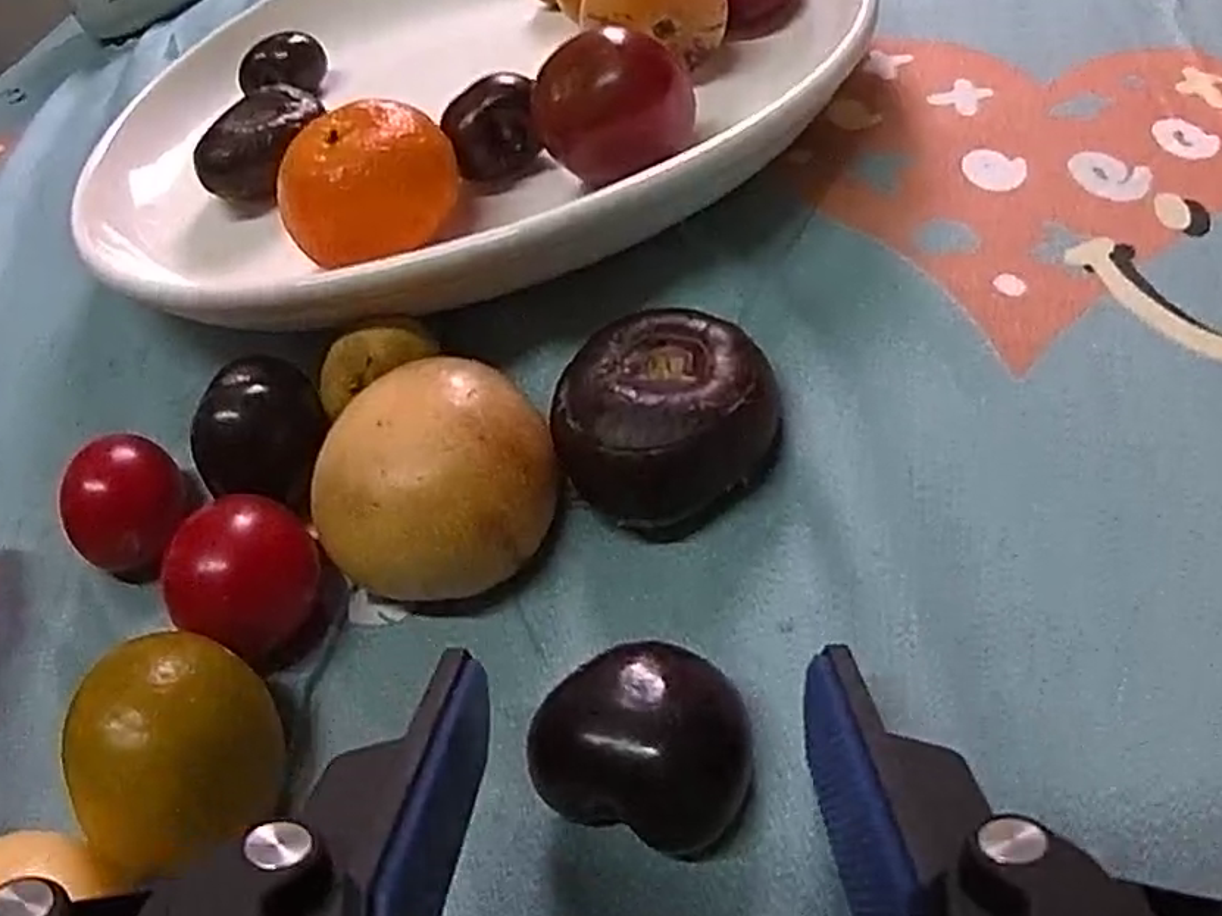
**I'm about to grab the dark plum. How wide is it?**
3.2 cm.

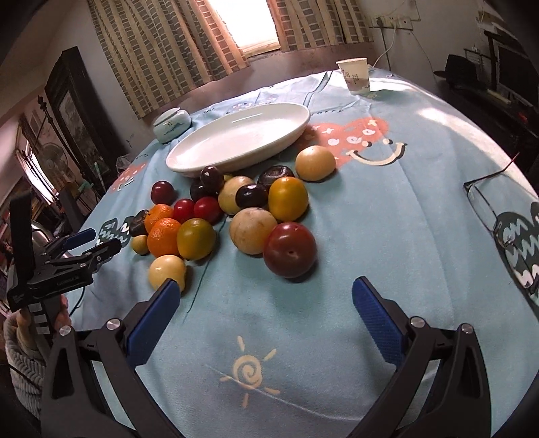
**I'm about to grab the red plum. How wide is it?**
3.8 cm.

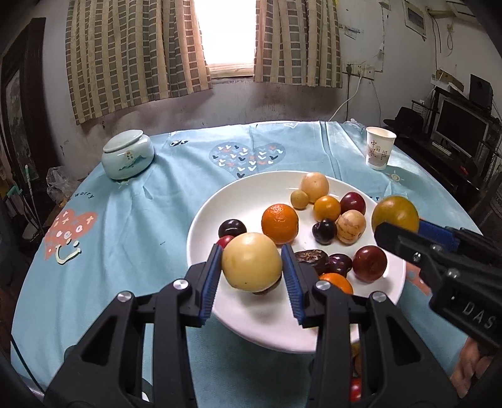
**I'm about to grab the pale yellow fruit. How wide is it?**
3.5 cm.

